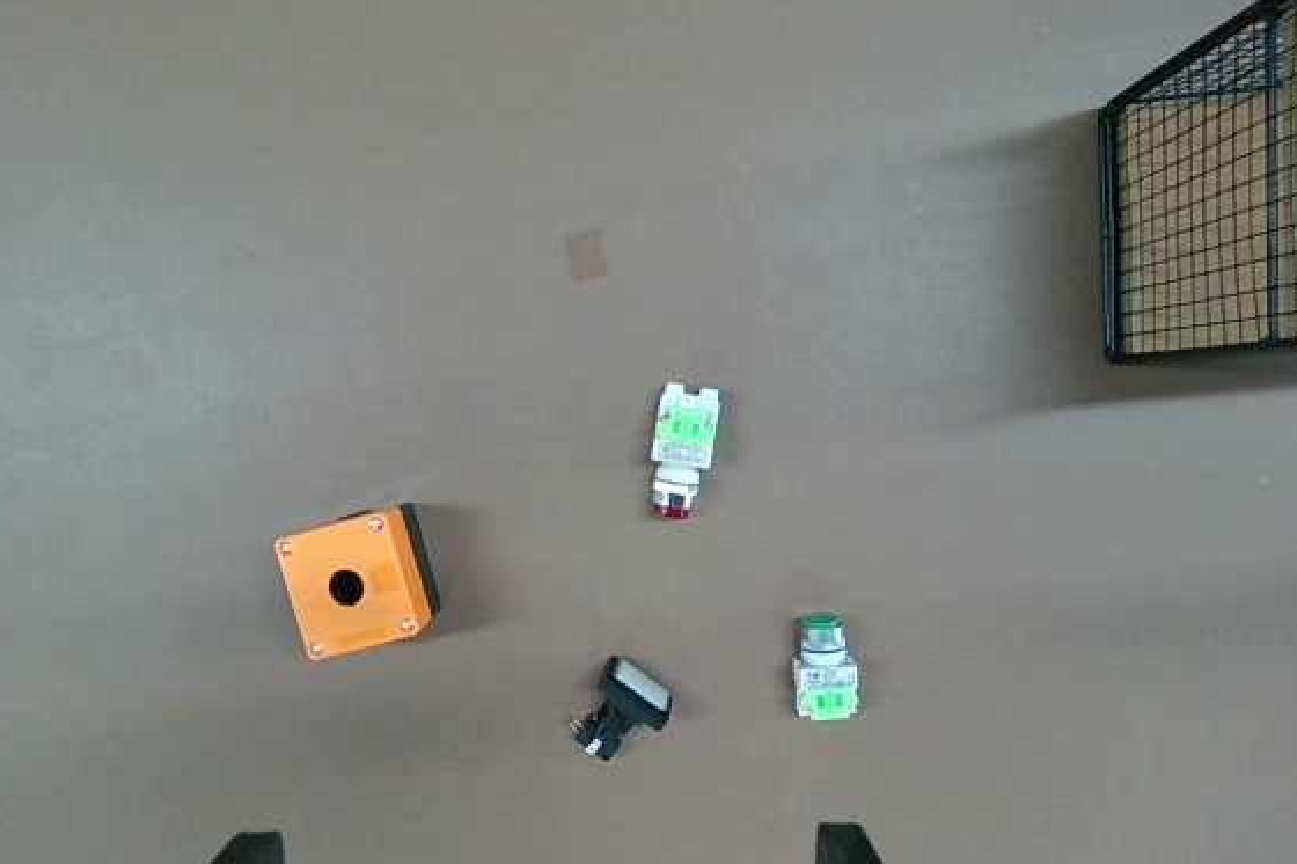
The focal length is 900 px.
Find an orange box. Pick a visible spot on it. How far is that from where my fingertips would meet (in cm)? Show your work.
Where the fingertips would meet: pixel (557, 847), depth ≈ 16.4 cm
Orange box: pixel (357, 573), depth ≈ 53.5 cm
Forward = object depth - fingertip depth = 53.5 - 16.4 = 37.1 cm
Right of the fingertips ≈ -14.2 cm
Down from the fingertips ≈ -2.3 cm
Total distance = √(forward² + right² + down²) = √(37.1² + (-14.2)² + (-2.3)²) = 39.8 cm
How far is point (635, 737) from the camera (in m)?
0.61
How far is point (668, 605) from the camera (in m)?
0.59
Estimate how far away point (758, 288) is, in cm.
56.6
